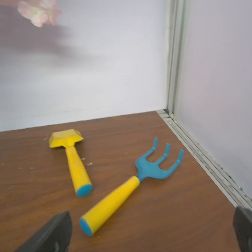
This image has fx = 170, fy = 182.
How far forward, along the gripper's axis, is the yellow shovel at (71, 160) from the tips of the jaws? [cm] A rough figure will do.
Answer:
About 20 centimetres.
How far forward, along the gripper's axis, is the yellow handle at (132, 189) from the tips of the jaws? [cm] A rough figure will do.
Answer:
About 15 centimetres.
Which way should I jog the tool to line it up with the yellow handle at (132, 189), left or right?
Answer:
Left.
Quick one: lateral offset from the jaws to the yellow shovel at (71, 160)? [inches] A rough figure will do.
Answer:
6 inches left.
